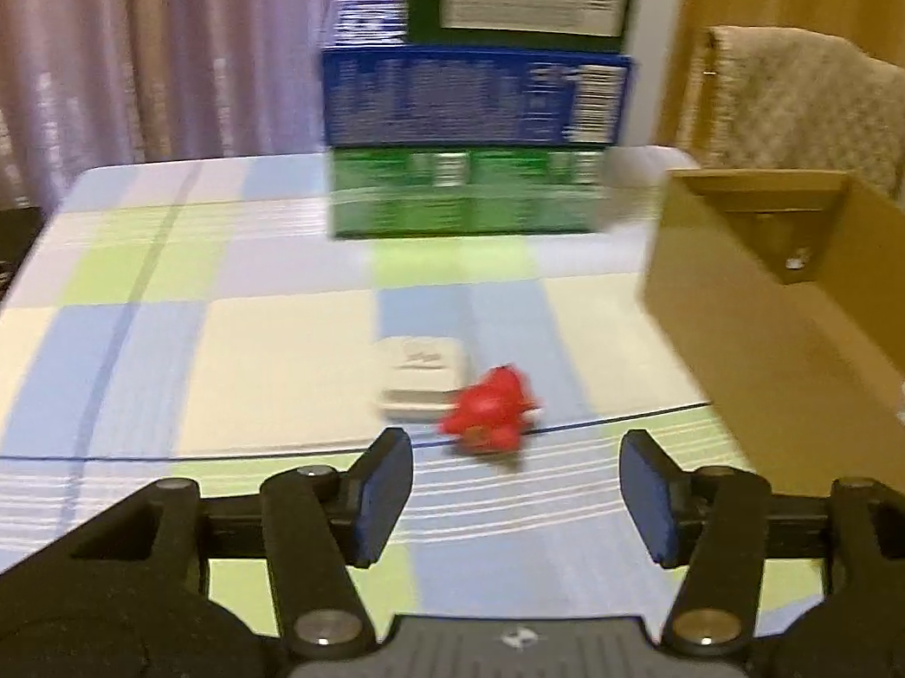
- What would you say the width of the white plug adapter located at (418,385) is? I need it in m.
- About 0.061 metres.
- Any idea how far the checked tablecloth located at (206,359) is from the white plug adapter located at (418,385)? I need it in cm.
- About 17.3 centimetres.
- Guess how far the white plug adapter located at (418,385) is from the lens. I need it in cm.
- About 42.3 centimetres.
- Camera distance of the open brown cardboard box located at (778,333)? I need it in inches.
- About 15.0 inches.
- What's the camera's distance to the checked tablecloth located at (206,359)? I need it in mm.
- About 450 millimetres.
